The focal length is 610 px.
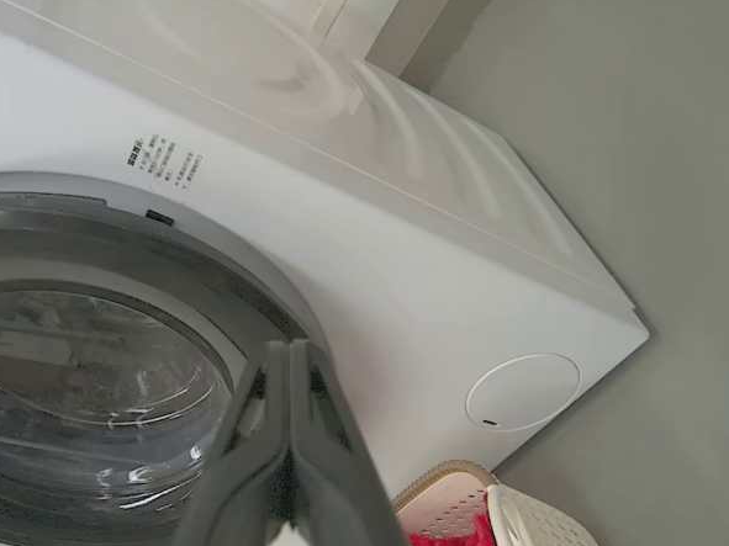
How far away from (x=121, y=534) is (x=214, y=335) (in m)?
0.29

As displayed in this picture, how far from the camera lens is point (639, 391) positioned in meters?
0.62

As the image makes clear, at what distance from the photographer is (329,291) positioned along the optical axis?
478 millimetres

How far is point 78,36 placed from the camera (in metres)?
0.40

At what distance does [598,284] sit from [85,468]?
542mm

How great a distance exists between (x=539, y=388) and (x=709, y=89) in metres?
0.38

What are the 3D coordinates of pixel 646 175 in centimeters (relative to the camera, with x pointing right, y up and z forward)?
(30.6, 10.6, 72.8)

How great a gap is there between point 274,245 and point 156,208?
3.55 inches

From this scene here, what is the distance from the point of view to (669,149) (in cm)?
71.2

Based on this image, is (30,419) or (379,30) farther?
(379,30)

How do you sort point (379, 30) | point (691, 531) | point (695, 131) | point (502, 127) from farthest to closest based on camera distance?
point (379, 30) > point (502, 127) > point (695, 131) > point (691, 531)

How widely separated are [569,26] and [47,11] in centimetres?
79.1

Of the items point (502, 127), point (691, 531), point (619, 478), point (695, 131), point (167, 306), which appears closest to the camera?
point (167, 306)

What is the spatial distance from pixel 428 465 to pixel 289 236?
29.0 cm

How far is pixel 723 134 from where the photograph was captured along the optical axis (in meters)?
0.66

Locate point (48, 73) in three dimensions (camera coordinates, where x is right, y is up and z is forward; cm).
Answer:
(-20.0, 12.8, 36.6)

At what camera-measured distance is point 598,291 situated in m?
0.59

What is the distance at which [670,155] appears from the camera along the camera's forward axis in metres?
0.71

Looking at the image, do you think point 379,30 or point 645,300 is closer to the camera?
point 645,300

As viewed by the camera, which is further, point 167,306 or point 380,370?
point 380,370

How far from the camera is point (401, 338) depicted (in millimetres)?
513

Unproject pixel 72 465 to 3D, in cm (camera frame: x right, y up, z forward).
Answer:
(-30.0, -19.7, 57.3)

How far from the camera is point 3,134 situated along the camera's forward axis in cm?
37.6
